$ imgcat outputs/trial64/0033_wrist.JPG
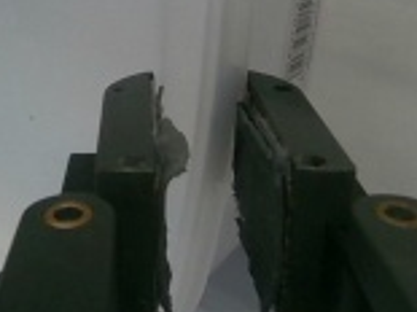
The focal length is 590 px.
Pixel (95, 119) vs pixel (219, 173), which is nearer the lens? Pixel (219, 173)
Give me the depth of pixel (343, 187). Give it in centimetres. ~7.9 centimetres
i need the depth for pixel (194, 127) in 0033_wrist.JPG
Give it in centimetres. ~10.6 centimetres
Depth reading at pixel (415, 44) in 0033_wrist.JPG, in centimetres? ~20.6 centimetres
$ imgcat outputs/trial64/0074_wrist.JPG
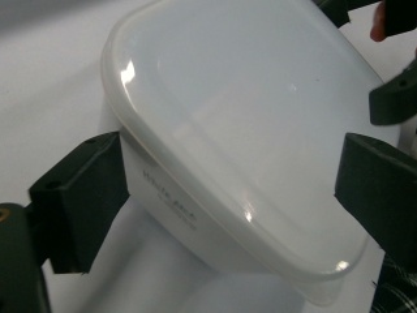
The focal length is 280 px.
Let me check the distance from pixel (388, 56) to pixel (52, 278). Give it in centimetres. ~39.7 centimetres
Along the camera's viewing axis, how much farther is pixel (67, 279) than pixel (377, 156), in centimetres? ~3.6 centimetres
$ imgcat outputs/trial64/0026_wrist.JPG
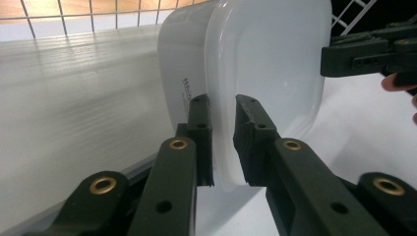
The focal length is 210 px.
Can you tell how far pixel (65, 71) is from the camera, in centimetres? ~18.0 centimetres
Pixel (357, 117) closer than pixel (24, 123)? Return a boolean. False
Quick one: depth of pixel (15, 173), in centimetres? ~12.5 centimetres
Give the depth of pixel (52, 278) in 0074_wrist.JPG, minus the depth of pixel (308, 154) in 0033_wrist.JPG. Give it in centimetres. 3.6 centimetres
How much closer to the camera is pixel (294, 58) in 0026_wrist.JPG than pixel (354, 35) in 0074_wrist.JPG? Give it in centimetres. 16.3 centimetres
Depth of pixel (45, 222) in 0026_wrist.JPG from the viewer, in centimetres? ~12.2 centimetres
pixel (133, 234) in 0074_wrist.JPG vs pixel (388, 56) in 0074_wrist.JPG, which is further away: Pixel (388, 56) in 0074_wrist.JPG
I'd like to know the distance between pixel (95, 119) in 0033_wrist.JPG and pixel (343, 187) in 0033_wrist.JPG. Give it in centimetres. ~7.0 centimetres
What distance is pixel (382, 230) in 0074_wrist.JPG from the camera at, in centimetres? ~8.2 centimetres
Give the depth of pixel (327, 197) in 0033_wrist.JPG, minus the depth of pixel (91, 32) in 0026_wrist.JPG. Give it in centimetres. -14.1 centimetres
